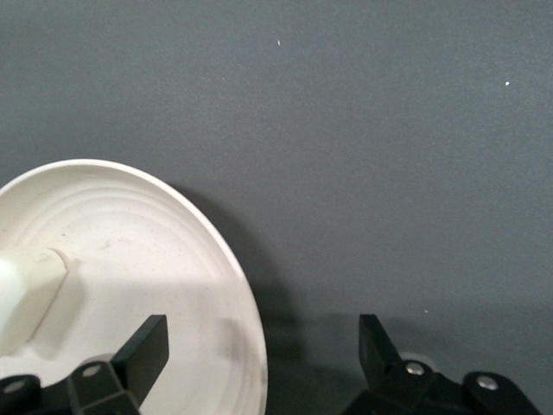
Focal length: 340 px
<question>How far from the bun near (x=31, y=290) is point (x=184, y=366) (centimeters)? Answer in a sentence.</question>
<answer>My estimate is 9.0 centimeters.</answer>
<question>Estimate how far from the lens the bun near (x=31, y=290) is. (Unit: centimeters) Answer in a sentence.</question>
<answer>I'd estimate 17.5 centimeters.</answer>
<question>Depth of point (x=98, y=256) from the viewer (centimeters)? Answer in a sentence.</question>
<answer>It's 19.3 centimeters away.</answer>
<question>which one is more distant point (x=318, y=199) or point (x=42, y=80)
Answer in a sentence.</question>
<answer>My answer is point (x=42, y=80).</answer>
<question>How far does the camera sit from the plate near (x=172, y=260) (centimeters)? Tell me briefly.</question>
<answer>Depth: 18.3 centimeters.</answer>
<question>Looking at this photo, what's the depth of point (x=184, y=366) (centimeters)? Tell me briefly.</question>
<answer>18.3 centimeters or so.</answer>
